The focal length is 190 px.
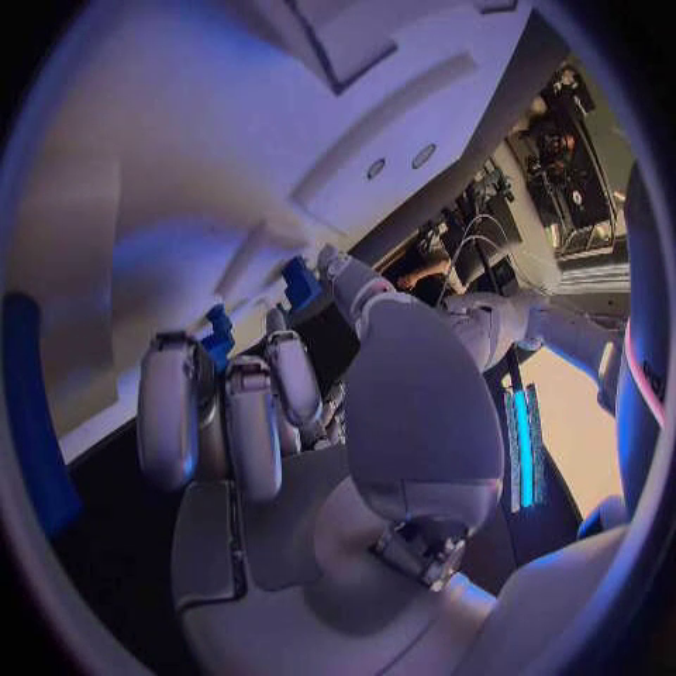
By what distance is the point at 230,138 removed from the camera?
0.136 ft

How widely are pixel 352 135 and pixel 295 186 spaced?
0.033 metres

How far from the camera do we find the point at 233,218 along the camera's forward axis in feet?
0.229

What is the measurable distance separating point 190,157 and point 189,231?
1.03 inches

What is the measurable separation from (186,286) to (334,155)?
88mm

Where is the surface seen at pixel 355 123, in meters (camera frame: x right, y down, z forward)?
(0.010, -0.075, 0.063)

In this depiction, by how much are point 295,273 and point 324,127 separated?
0.265 feet

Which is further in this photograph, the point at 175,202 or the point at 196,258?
the point at 196,258

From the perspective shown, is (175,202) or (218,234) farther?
(218,234)

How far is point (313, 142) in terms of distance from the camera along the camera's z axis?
6.3 cm

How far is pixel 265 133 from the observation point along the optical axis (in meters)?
0.047

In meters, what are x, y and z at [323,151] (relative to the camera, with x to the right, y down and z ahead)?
(-0.004, -0.066, 0.069)

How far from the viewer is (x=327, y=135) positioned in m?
0.063

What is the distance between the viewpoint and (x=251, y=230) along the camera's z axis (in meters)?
0.084

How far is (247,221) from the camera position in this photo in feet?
0.253

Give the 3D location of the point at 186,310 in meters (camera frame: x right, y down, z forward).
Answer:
(-0.086, -0.012, 0.093)

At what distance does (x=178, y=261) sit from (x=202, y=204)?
24 mm

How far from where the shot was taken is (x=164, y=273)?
60mm

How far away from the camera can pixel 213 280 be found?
0.305 feet

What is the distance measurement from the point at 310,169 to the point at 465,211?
681 mm
